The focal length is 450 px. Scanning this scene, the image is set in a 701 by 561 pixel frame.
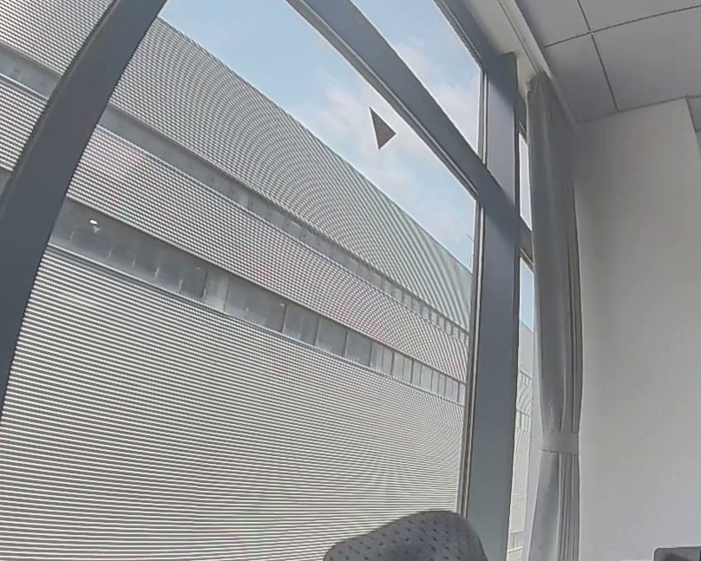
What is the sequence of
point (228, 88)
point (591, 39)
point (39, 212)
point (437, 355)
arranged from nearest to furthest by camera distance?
1. point (39, 212)
2. point (228, 88)
3. point (437, 355)
4. point (591, 39)

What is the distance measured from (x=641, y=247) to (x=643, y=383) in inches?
27.26

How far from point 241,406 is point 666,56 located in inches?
102.71

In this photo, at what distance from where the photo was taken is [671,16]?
1.80 metres

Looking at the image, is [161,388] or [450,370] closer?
[161,388]

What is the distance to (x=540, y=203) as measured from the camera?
2.00m

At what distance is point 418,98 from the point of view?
1.49m

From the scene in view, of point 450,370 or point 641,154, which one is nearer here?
point 450,370

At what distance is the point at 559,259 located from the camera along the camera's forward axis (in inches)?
74.16

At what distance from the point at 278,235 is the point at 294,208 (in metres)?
0.09

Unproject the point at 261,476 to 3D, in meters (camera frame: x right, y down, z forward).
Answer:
(-0.183, 0.376, 0.834)

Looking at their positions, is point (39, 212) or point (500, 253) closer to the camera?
point (39, 212)

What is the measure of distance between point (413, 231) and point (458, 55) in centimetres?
115.7

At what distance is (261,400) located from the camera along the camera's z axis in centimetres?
88.0

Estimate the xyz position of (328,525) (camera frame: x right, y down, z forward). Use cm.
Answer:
(-6.0, 53.9, 91.8)

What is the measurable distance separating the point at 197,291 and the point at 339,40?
33.50 inches

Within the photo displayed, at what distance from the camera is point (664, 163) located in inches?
81.77

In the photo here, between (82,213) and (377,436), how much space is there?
818mm

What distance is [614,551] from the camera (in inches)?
55.50

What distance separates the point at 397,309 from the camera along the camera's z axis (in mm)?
1262

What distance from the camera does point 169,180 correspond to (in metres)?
0.82

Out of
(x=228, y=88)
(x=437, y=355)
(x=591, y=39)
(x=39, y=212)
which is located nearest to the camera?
(x=39, y=212)

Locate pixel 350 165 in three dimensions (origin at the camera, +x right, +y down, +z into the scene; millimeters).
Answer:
(-1, -306, 1221)
